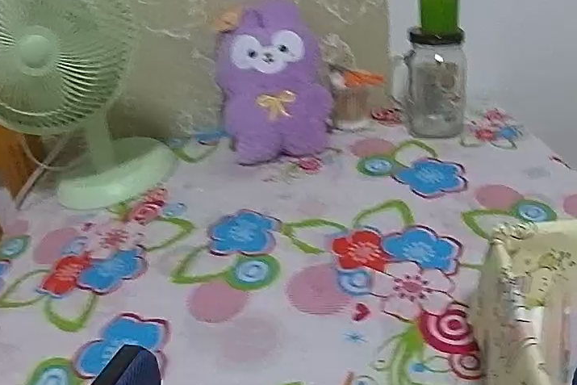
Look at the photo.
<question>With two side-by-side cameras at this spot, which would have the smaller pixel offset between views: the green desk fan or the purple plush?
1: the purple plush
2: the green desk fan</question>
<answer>1</answer>
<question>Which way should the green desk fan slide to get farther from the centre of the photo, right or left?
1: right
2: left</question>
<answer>2</answer>
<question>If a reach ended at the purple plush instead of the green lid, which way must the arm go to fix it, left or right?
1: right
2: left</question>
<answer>1</answer>
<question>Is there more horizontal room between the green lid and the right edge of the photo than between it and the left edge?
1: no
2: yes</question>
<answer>1</answer>
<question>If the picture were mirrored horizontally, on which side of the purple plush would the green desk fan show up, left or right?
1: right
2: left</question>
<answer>1</answer>
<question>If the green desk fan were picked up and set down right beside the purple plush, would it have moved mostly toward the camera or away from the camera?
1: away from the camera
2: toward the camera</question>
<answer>1</answer>
